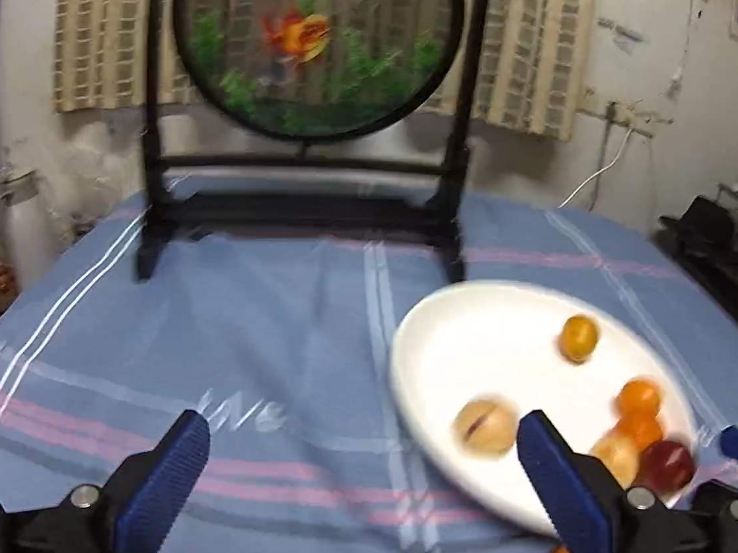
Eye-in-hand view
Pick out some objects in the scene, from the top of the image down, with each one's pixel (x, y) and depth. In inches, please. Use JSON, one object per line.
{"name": "beige round fruit", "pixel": [579, 337], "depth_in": 12.3}
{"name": "white oval plate", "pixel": [463, 342], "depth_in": 12.8}
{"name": "orange fruit", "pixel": [641, 394], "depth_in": 9.9}
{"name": "beige round fruit", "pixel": [486, 426], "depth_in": 8.8}
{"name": "orange fruit", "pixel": [645, 429], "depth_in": 8.6}
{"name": "beige round fruit", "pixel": [617, 450], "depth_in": 7.9}
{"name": "dark red fruit", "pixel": [666, 466], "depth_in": 6.9}

